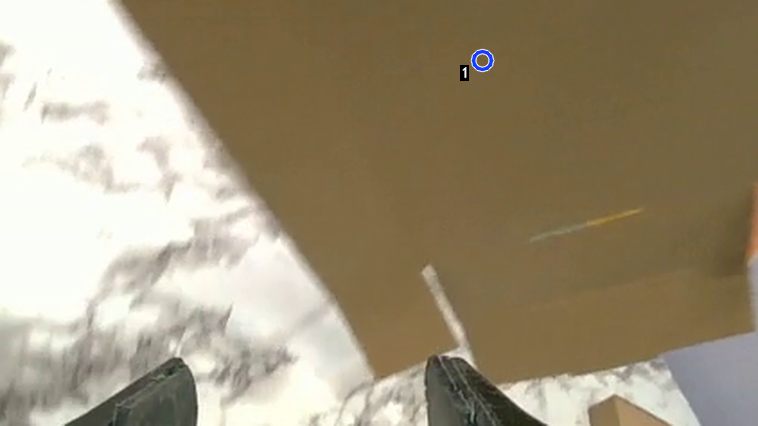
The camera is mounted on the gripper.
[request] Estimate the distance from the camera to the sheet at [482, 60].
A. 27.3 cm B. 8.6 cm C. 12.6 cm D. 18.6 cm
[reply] A.
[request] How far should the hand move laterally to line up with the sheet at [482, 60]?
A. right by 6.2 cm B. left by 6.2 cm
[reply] A.
